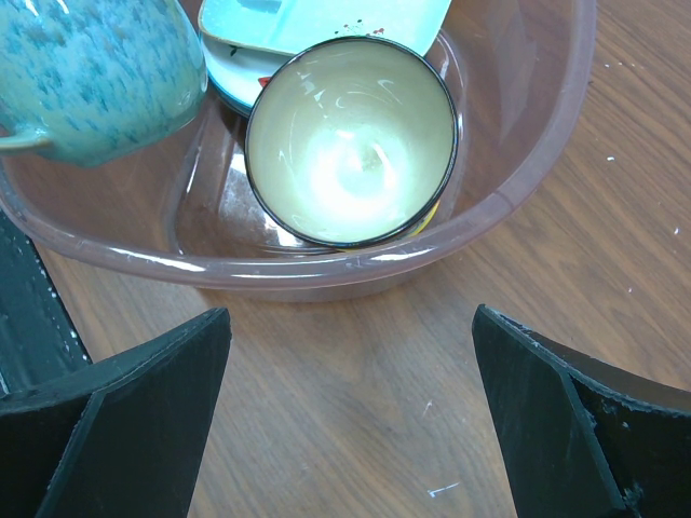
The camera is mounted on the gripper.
the bin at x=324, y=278 distance along gripper axis (cm): 4.1
forward distance from the gripper tips along the gripper's axis to the bowl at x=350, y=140 (cm): 18.1
required lateral move for the bin: left
